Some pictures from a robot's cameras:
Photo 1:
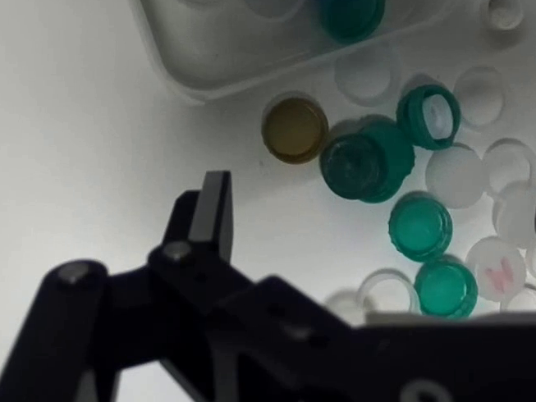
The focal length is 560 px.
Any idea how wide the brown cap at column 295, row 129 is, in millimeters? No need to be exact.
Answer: 42 millimeters
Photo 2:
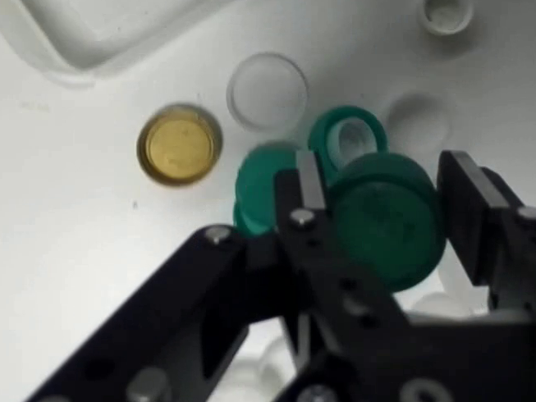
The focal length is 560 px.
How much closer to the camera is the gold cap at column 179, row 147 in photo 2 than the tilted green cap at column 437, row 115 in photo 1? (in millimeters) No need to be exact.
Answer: 62 millimeters
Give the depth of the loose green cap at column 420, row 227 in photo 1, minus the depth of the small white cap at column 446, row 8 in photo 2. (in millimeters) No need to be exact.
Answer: 54 millimeters
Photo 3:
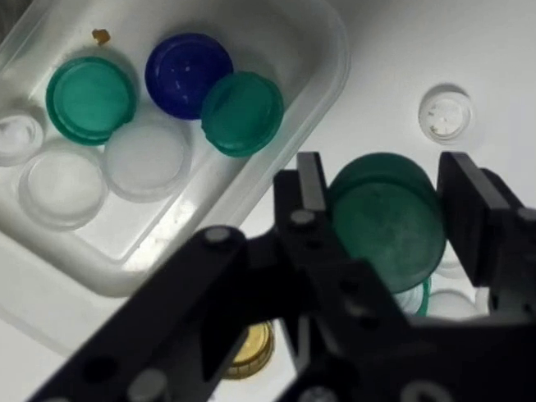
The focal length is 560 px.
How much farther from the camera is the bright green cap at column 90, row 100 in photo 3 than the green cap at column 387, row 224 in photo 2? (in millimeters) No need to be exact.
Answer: 102 millimeters
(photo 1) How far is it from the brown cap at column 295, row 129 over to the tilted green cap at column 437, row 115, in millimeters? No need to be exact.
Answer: 87 millimeters
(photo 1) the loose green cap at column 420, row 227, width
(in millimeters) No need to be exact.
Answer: 43 millimeters
